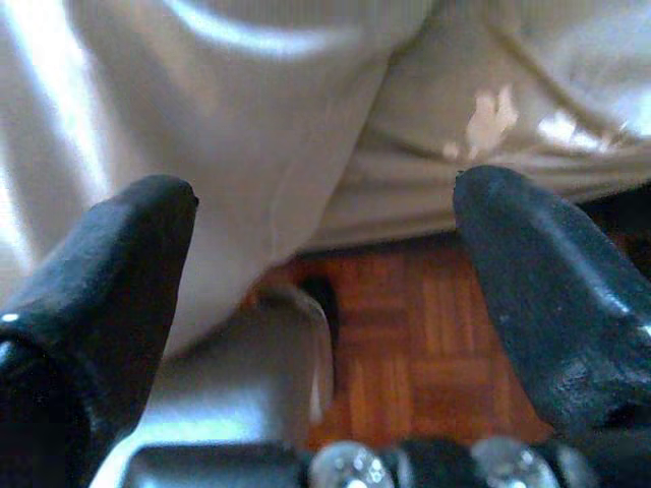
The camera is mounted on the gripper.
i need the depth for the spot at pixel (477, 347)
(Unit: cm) Approximately 69.9 cm.
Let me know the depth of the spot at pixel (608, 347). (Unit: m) Approximately 0.055 m.
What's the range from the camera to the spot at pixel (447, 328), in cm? Approximately 70.3 cm.
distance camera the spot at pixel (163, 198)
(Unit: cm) Approximately 8.1 cm.
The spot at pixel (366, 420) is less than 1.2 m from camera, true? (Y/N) Y.
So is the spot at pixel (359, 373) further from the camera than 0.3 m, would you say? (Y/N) Y.
